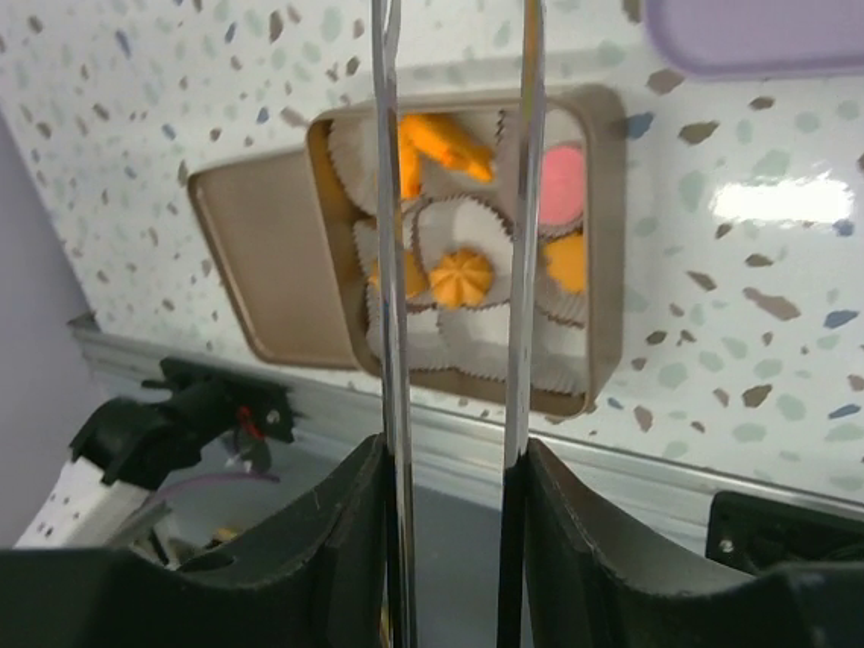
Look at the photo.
Q1. Would you need to add to the pink cookie's x-coordinate to reach the centre's x?
A1. No.

Q2. From which side should air be blown at the pink cookie to move it away from the photo's middle, left or right?
A2. Left.

Q3. Want the purple tray at [714, 38] closer to the image centre? Push it from which side, left or right?
A3. Right.

Q4. Rotating the image by a half turn, which half holds the purple tray at [714, 38], right or left?
A4. Left.

